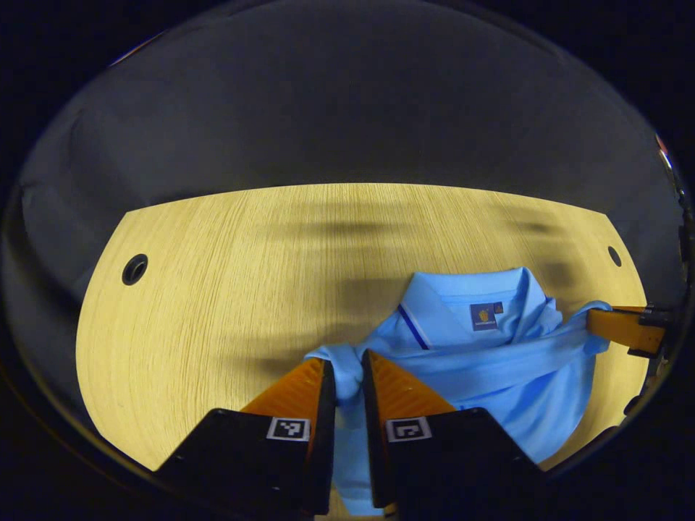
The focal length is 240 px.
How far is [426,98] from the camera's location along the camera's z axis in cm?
20.9

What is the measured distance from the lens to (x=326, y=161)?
29.6cm

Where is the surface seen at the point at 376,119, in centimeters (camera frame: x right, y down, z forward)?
(3.5, -20.3, 24.0)

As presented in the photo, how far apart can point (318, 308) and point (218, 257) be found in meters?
0.154

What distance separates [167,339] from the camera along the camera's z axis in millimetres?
194

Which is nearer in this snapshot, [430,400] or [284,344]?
[430,400]

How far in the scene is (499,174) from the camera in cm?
32.0

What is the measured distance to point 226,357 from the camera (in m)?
0.189

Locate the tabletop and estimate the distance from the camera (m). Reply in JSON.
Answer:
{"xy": [211, 289], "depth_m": 0.237}

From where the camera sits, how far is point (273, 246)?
0.275 meters

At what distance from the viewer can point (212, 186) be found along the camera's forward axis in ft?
0.976

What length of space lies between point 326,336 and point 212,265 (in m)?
0.176

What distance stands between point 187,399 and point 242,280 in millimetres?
170

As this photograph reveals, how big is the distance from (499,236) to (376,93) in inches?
10.74

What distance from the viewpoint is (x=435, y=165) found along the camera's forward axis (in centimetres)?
31.0

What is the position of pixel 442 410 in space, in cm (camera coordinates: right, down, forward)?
(4.1, 7.3, 7.3)

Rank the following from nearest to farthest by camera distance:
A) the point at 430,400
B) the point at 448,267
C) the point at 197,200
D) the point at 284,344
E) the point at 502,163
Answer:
the point at 430,400 < the point at 284,344 < the point at 448,267 < the point at 502,163 < the point at 197,200
